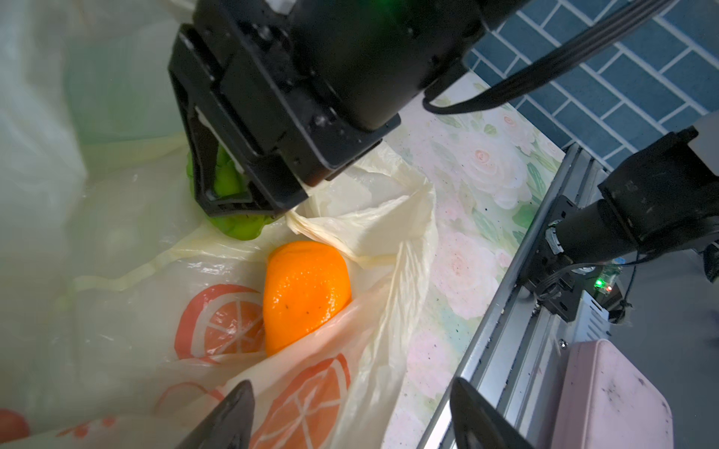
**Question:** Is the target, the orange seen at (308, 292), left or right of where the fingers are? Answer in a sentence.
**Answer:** To center on the orange seen at (308, 292), the arm must translate left.

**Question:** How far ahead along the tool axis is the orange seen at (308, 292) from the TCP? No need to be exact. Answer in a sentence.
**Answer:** The approach depth from the fingertips to the orange seen at (308, 292) is about 6 cm.

